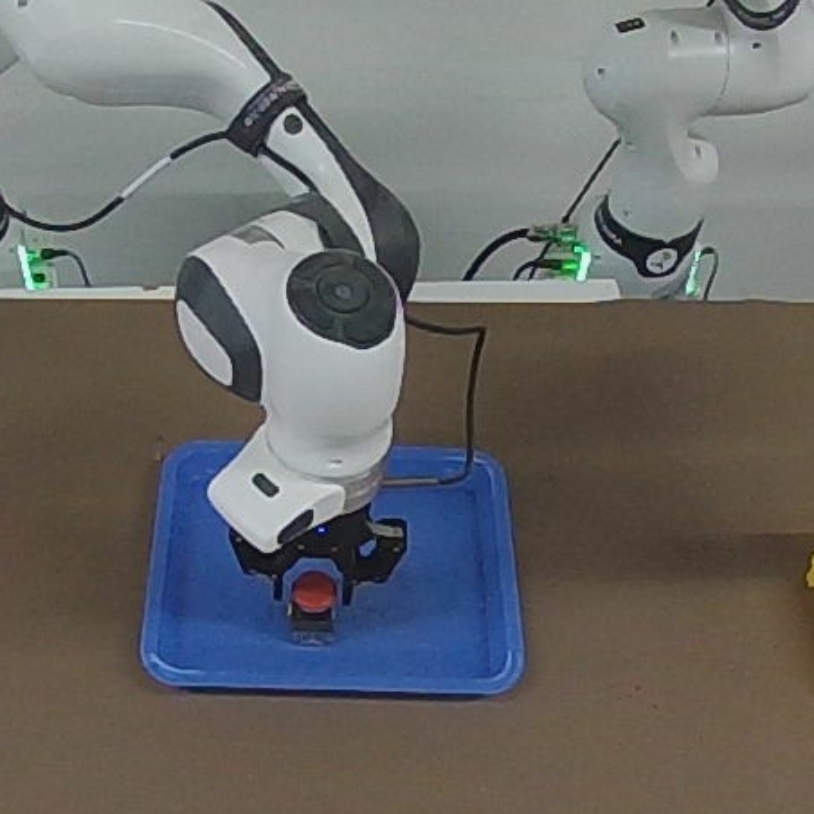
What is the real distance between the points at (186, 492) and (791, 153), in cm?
135.5
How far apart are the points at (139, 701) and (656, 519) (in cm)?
52.5
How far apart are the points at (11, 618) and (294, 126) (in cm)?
50.5
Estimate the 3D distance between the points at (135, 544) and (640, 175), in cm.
70.1
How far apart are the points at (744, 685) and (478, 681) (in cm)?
23.7
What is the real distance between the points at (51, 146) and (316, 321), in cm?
131.8
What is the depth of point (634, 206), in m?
1.275
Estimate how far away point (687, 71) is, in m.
1.111
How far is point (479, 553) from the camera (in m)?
1.047
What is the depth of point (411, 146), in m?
1.829
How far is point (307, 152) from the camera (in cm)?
77.1
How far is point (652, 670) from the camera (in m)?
0.987
